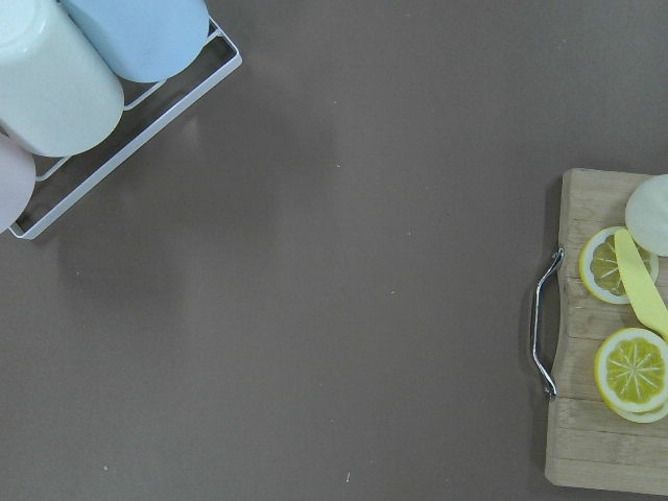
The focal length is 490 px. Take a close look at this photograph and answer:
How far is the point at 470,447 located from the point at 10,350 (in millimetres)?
344

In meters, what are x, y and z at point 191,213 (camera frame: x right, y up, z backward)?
(-0.109, 0.031, -0.372)

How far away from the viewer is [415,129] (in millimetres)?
380

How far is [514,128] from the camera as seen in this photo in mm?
382

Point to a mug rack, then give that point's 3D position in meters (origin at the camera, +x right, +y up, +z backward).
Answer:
(142, 139), at (-0.148, 0.088, -0.374)

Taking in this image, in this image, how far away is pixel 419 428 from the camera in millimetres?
353

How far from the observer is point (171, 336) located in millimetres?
360

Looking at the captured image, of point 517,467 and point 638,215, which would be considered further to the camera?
point 517,467

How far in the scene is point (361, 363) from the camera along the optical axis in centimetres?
35.7

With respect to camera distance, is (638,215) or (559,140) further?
(559,140)

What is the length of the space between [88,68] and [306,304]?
205 mm

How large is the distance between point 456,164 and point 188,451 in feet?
0.962

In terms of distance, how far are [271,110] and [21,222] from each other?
0.685 feet

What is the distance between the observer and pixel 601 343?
328mm

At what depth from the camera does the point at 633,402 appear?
1.039ft

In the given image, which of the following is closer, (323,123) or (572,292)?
(572,292)

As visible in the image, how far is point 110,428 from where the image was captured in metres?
0.354

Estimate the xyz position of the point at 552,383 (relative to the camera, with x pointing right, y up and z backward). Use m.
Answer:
(0.153, -0.091, -0.341)
